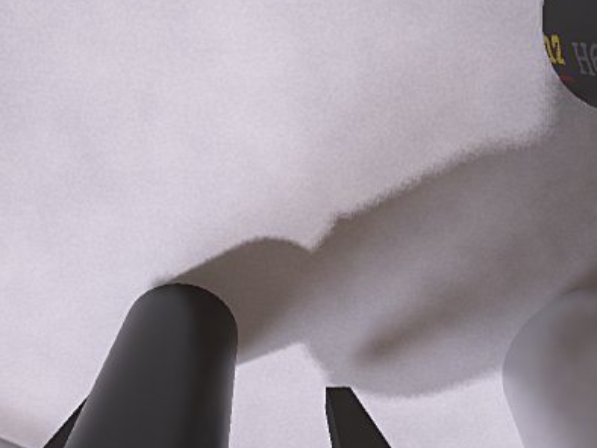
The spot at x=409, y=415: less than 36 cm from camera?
yes
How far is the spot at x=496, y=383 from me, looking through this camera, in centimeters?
17.7 cm
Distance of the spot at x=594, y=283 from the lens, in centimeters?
16.7 cm
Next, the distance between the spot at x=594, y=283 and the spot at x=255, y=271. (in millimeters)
96 mm
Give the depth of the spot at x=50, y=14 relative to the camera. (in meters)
0.136 m
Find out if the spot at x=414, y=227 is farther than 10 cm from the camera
yes
